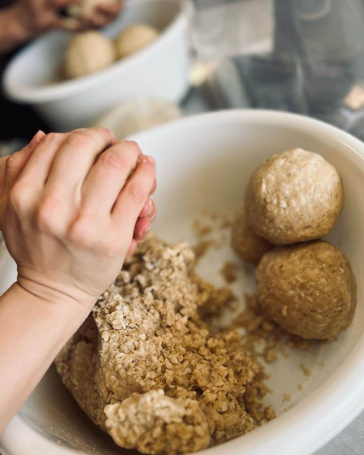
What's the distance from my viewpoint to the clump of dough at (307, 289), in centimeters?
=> Around 47.8 centimeters
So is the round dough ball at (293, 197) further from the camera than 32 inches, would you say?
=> No
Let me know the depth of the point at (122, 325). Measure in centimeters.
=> Around 46.7 centimeters
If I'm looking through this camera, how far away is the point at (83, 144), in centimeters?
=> Around 43.5 centimeters
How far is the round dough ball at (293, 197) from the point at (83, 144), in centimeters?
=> Around 17.1 centimeters
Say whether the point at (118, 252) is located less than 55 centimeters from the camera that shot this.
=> Yes
